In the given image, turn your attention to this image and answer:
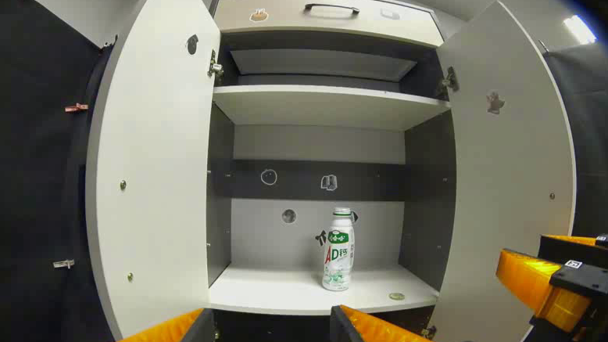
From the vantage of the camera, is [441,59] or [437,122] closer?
[441,59]

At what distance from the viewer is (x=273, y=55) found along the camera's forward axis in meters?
0.584

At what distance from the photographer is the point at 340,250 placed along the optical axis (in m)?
0.497

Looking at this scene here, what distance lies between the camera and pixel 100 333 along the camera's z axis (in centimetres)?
62.3

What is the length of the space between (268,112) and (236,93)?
0.135 meters

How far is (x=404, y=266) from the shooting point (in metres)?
0.626

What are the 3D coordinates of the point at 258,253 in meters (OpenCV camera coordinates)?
(-0.124, 0.258, 0.649)

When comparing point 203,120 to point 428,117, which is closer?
point 203,120

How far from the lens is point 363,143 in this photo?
707 mm

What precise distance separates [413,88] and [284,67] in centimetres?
36.5

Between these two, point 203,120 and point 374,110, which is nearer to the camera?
point 203,120

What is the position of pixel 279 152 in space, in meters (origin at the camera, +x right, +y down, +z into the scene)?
(-0.067, -0.059, 0.684)

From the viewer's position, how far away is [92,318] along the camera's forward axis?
62.6 centimetres

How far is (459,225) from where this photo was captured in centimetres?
40.1

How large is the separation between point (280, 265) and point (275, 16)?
2.323ft

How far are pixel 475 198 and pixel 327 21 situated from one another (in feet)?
1.565

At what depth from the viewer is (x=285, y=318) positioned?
0.615 m
